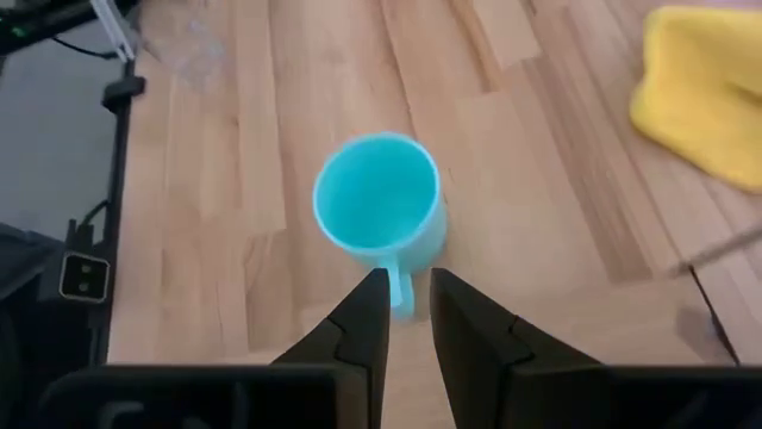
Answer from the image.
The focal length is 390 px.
Moving straight along its axis, the tool tip reaches the level of the cyan mug at (380, 213) after 21.1 cm.
Seen from the wrist camera, the cyan mug at (380, 213) is offset from the fingertips by 1.1 cm left.
